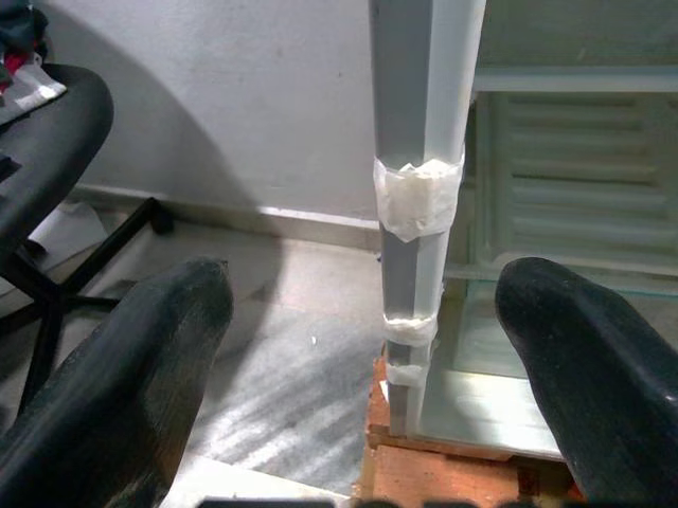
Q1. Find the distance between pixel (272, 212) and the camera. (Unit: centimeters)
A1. Somewhere near 91.9 cm.

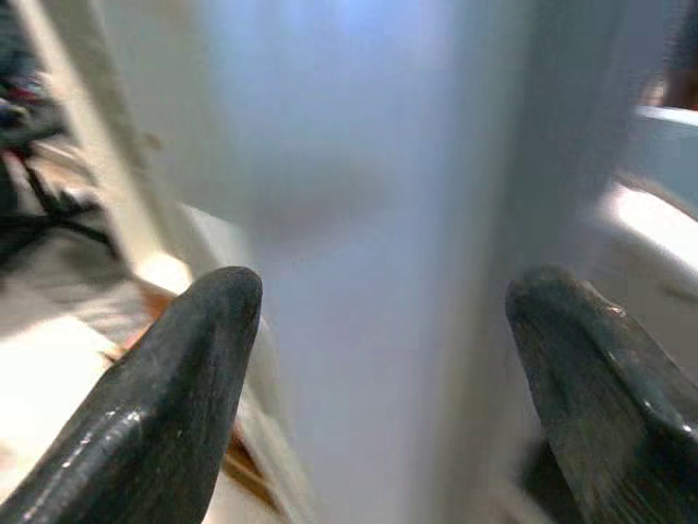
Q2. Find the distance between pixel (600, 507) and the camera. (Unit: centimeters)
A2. Somewhere near 6.3 cm.

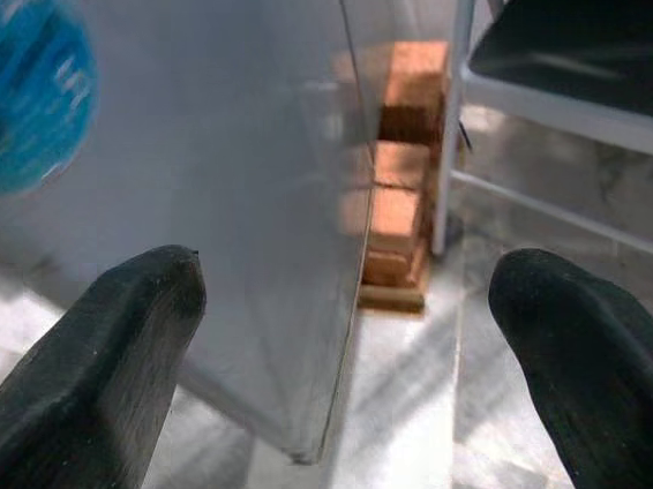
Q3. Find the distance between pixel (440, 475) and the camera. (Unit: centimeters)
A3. Somewhere near 67.3 cm.

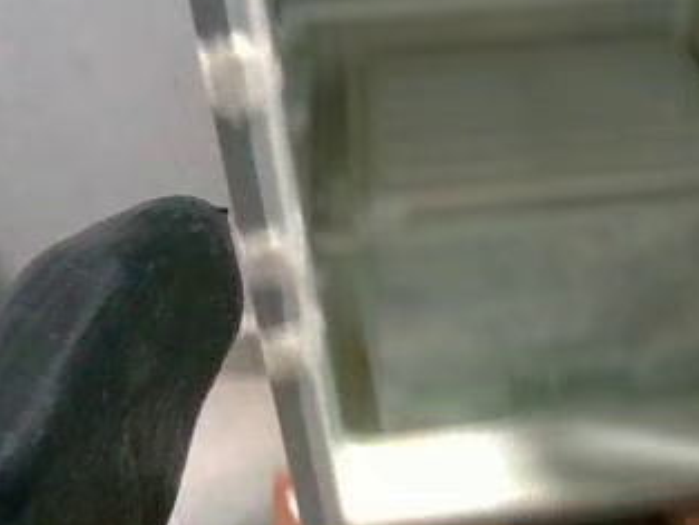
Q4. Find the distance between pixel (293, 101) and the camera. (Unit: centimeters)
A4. Somewhere near 59.4 cm.

